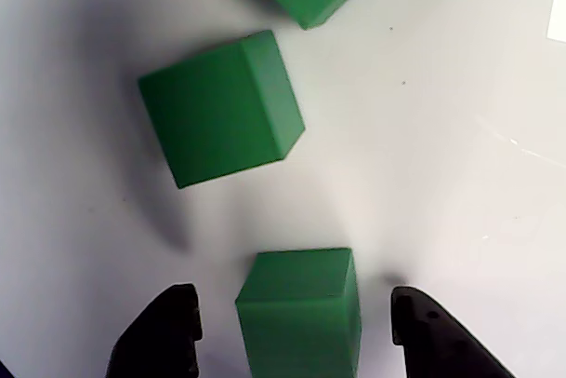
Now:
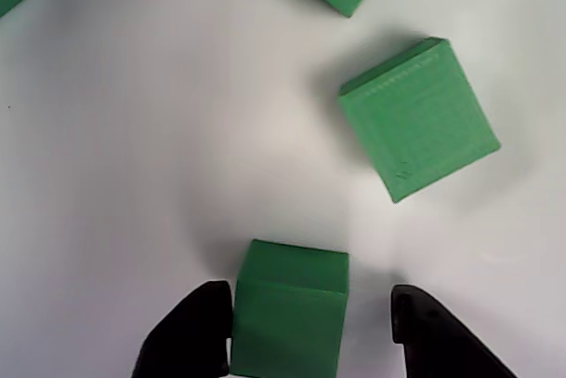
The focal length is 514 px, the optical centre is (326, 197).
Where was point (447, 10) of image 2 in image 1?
out of view
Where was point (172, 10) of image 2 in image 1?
out of view
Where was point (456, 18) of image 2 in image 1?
out of view
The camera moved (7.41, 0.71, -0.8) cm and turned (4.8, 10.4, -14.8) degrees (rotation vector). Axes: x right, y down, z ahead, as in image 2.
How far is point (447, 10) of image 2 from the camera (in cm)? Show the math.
In image 1: out of view, so can't triangulate
Estimated depth ≈ 10.5 cm
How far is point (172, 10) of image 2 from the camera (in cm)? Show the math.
In image 1: out of view, so can't triangulate
Estimated depth ≈ 10.5 cm
